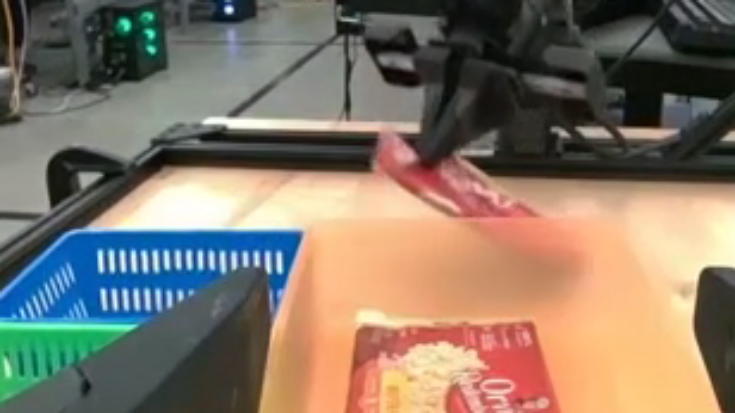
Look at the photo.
Pick the nearer of the spot at pixel [561, 409] and the held packet at pixel [452, 175].
(A) the held packet at pixel [452, 175] (B) the spot at pixel [561, 409]
(B) the spot at pixel [561, 409]

If I'm looking through this camera, how far away is the spot at pixel [655, 352]?
(A) 0.372 meters (B) 0.814 meters
(A) 0.372 meters

How far from the spot at pixel [103, 51] is the held packet at pixel [452, 175]?
(A) 8.627 meters (B) 2.409 meters (C) 1.273 meters (D) 4.558 meters
(D) 4.558 meters

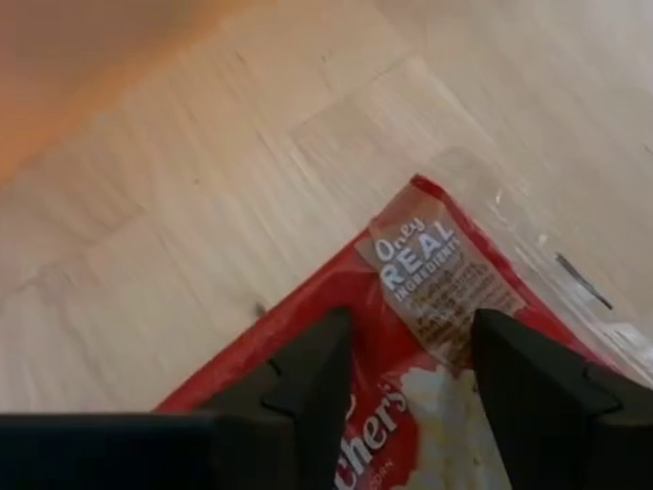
Pick the nearer of the spot at pixel [263, 226] and the spot at pixel [347, 374].
(A) the spot at pixel [347, 374] (B) the spot at pixel [263, 226]
(A) the spot at pixel [347, 374]

If I'm looking through this camera, how far away is the spot at pixel [89, 110]?
(A) 0.267 meters (B) 0.072 meters (C) 0.138 meters
(C) 0.138 meters

How far from the spot at pixel [606, 226] is the red packet at pixel [441, 302]?
(A) 0.026 meters (B) 0.052 meters (C) 0.105 meters
(B) 0.052 meters

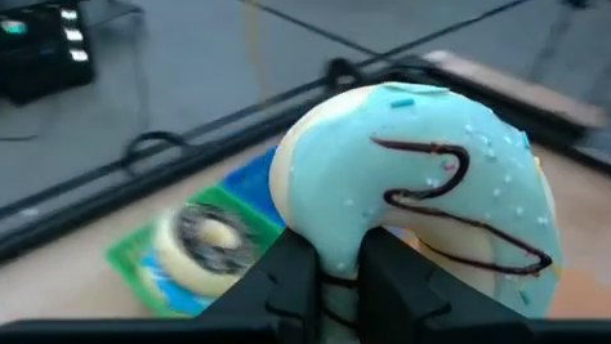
Pick the nearer of the spot at pixel [464, 80] and the dark squiggle at pixel [464, 164].
(A) the dark squiggle at pixel [464, 164] (B) the spot at pixel [464, 80]
(A) the dark squiggle at pixel [464, 164]

If I'm looking through this camera, how far away is the spot at pixel [315, 278]?
(A) 0.077 meters (B) 0.038 meters
(A) 0.077 meters

How far from the dark squiggle at pixel [464, 164] is the spot at pixel [319, 56]?
(A) 10.376 meters (B) 5.344 meters (C) 2.752 meters (D) 20.146 meters
(C) 2.752 meters

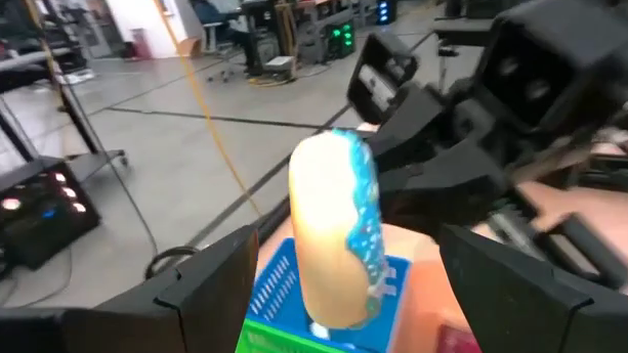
Pick the nearer of the spot at pixel [409, 241] and the donut at pixel [336, 241].
(A) the donut at pixel [336, 241] (B) the spot at pixel [409, 241]
(A) the donut at pixel [336, 241]

If I'm looking through this camera, how far away is the spot at pixel [154, 169]?
(A) 5.038 meters (B) 1.441 meters (C) 2.695 meters
(C) 2.695 meters

How far from the spot at pixel [374, 200] is the spot at pixel [383, 18]?
(A) 5.846 meters (B) 8.958 meters (C) 3.816 meters
(A) 5.846 meters

